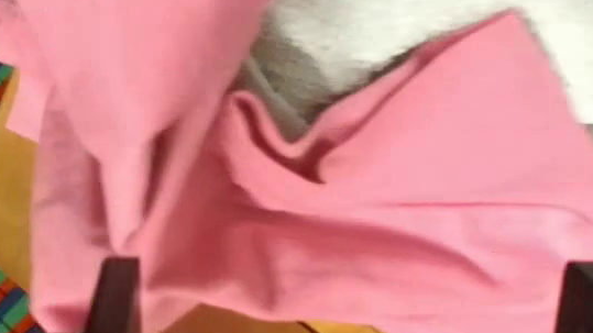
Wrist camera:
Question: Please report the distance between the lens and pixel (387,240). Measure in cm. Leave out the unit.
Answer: 25.9

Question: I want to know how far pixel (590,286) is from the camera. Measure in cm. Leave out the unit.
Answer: 15.5

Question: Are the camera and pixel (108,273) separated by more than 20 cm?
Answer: No

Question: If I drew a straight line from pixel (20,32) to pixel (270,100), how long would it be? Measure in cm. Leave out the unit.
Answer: 14.1

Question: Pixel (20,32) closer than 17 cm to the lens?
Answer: No

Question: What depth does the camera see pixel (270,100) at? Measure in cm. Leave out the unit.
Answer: 23.6

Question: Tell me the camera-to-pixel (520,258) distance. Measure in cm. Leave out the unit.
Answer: 27.7

